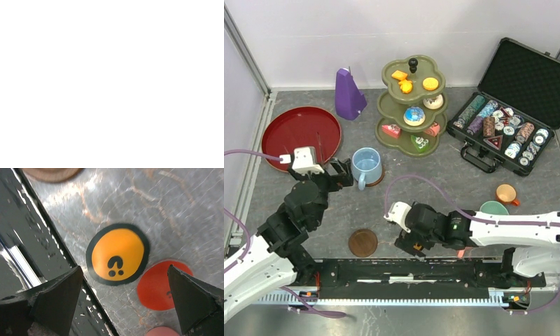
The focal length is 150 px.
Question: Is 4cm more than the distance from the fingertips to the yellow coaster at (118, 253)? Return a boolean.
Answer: False

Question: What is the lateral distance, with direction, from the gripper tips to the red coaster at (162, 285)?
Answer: 5.4cm right

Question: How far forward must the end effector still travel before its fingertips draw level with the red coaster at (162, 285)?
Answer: Approximately 2.0cm

